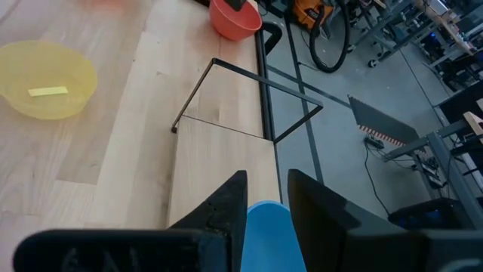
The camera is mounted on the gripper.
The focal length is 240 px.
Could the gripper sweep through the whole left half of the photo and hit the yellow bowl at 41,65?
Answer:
Yes.
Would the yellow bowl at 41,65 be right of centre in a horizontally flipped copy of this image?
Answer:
Yes.
